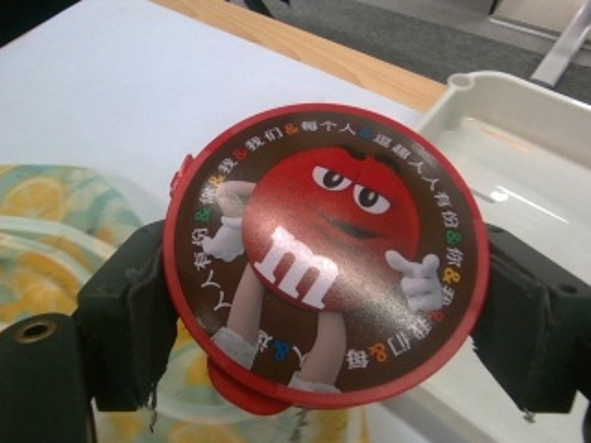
**The spot at pixel (146, 96) is how far from the camera, in inches?**
13 inches from the camera.

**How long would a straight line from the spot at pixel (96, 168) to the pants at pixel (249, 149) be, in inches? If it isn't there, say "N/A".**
N/A

**At which pixel can you see a white tray, and how far away, in inches? If it isn't there, say "N/A".**
(577, 155), 10 inches

**What distance separates the candy tin lid at pixel (325, 251) from the camera, in inches? If it isn't there, say "N/A".**
It's roughly 3 inches from the lens.

**Length of the straight line joining the spot at pixel (427, 285) and the spot at pixel (534, 178), in inches?**
Estimated: 9 inches.

